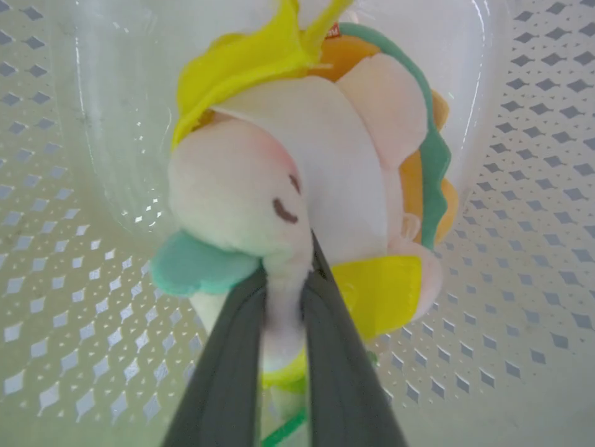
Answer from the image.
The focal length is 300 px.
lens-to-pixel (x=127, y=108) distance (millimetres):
159
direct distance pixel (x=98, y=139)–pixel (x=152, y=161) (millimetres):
28
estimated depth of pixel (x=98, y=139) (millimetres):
160
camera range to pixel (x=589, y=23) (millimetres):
128
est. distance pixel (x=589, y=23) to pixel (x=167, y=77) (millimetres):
194
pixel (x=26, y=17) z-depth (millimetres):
131
